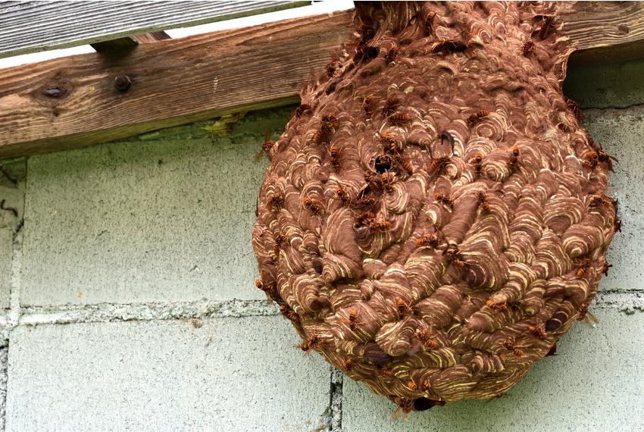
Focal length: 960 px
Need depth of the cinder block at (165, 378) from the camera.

Roughly 117.1 centimetres from the viewpoint.

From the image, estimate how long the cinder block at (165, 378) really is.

It measures roughly 39.0 centimetres.

